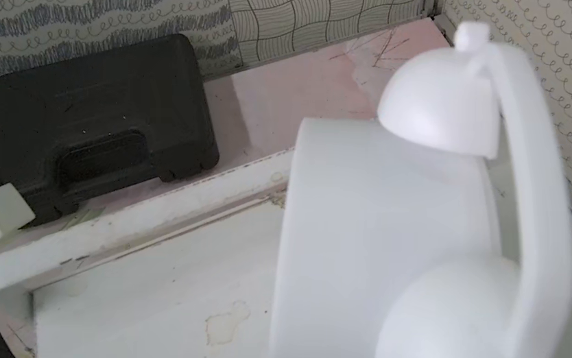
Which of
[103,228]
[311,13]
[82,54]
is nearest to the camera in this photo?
[103,228]

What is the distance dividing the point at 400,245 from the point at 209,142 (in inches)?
19.75

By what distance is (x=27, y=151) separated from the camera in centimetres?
57.7

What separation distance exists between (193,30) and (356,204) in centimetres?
63.6

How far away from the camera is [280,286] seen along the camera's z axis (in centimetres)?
8.7

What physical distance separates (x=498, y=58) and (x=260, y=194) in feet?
0.36

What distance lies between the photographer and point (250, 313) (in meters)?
0.17

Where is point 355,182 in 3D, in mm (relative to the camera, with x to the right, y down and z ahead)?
(15, 0, 93)

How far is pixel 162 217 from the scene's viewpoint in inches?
6.59

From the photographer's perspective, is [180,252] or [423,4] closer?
[180,252]

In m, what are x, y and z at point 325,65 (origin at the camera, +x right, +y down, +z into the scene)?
(0.063, -0.159, 0.680)

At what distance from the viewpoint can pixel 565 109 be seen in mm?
513

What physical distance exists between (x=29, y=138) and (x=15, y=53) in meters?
0.13

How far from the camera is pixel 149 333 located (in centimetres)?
17.4

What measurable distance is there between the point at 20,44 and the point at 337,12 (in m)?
0.42

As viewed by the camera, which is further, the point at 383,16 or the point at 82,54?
the point at 383,16

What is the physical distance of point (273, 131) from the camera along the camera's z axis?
24.82 inches

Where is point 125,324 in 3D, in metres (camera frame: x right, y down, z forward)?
(-0.051, 0.045, 0.177)

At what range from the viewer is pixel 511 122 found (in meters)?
0.07

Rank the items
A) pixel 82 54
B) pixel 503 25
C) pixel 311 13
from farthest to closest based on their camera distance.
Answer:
1. pixel 311 13
2. pixel 82 54
3. pixel 503 25

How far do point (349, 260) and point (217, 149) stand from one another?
0.52m

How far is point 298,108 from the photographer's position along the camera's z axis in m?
0.64

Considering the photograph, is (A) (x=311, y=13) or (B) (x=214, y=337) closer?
(B) (x=214, y=337)
